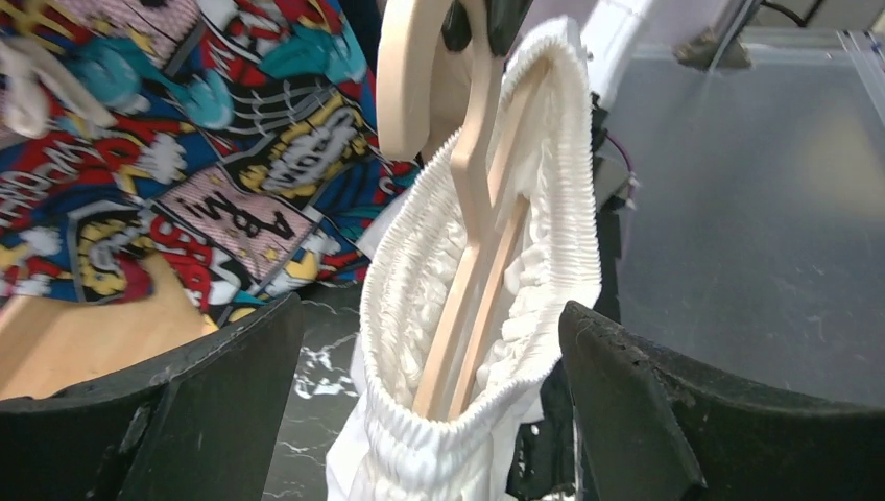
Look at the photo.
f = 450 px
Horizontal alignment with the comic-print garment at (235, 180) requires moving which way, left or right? left
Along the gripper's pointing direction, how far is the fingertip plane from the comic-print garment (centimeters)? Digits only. 28
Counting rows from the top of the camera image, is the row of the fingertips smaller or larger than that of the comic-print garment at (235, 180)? larger
